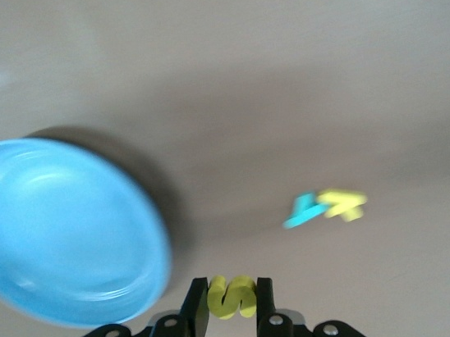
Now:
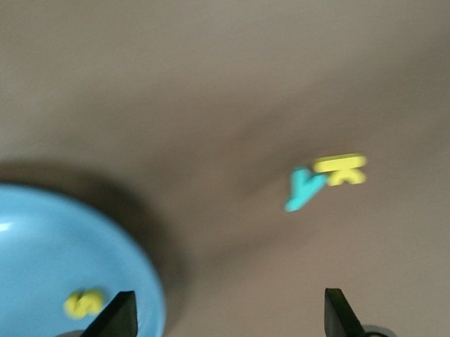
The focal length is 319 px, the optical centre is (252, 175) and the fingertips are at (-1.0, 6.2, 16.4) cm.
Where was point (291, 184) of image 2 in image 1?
[294, 206]
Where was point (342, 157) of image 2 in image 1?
[347, 192]
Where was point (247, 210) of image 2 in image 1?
[251, 217]
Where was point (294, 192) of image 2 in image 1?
[294, 213]
